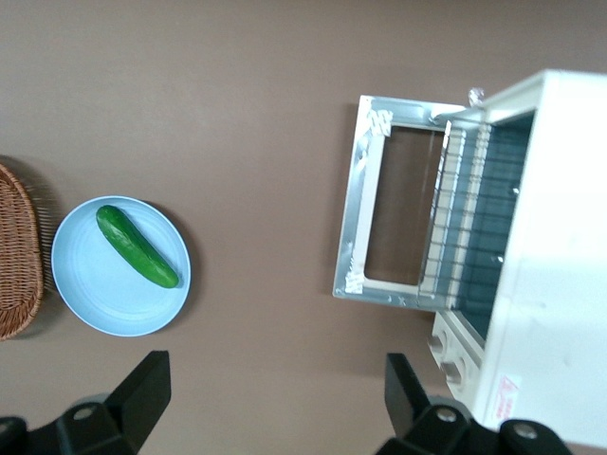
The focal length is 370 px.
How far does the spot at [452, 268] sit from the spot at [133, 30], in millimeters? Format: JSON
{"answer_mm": 581}
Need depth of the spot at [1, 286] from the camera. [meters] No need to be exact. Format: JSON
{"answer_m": 0.60}
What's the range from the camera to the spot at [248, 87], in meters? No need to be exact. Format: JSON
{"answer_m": 0.54}
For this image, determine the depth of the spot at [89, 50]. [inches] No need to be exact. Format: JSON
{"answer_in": 21}
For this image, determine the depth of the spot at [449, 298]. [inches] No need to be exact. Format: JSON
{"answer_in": 20}
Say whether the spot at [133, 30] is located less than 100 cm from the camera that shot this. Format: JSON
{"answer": true}
